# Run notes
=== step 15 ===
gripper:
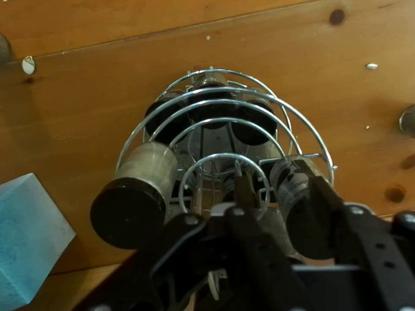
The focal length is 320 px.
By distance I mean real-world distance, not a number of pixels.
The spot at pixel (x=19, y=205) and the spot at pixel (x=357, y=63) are 42.8cm apart.
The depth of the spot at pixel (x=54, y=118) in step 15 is 39.5cm.
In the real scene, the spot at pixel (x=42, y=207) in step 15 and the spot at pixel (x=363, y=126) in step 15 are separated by 41.8cm, point to point.
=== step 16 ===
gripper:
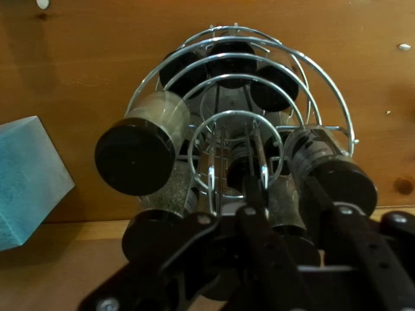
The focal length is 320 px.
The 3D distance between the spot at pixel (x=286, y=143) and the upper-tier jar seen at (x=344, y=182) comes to 6.0cm.
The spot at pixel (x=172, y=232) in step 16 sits 11.1cm from the camera.
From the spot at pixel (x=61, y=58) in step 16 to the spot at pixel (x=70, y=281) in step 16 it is 25.4cm.
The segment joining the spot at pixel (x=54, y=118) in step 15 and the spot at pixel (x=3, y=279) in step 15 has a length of 18.3cm.
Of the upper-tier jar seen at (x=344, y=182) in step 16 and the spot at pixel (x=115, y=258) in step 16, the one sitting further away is the spot at pixel (x=115, y=258) in step 16.
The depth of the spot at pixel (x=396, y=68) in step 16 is 35.8cm.
